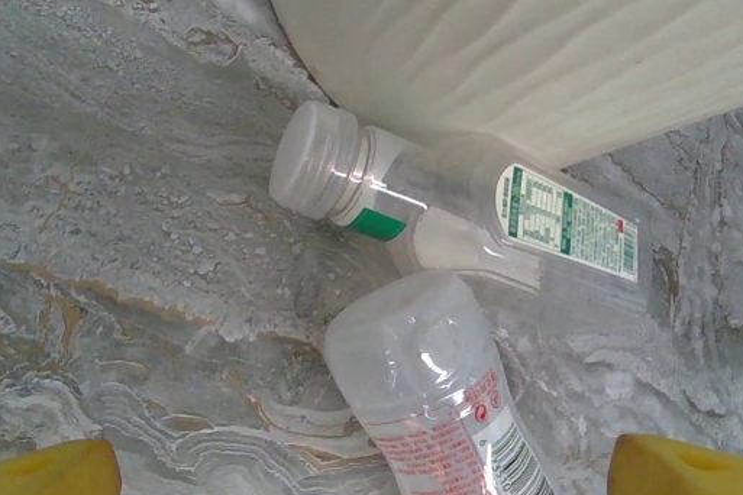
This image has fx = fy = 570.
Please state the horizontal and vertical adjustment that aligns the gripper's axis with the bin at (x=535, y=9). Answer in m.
In gripper coordinates, pointing the fingers straight at the bin at (x=535, y=9) calls for a shift of 0.055 m to the right and 0.065 m up.

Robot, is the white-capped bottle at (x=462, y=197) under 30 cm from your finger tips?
yes

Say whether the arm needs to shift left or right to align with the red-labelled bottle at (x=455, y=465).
Right, I think.

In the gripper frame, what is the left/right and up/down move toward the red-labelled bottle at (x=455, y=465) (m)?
The gripper should go 0.032 m to the right and 0.074 m down.

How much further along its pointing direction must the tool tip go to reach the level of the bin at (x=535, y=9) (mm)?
About 128 mm.

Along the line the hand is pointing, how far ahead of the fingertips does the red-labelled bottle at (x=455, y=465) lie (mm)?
About 73 mm, forward only.

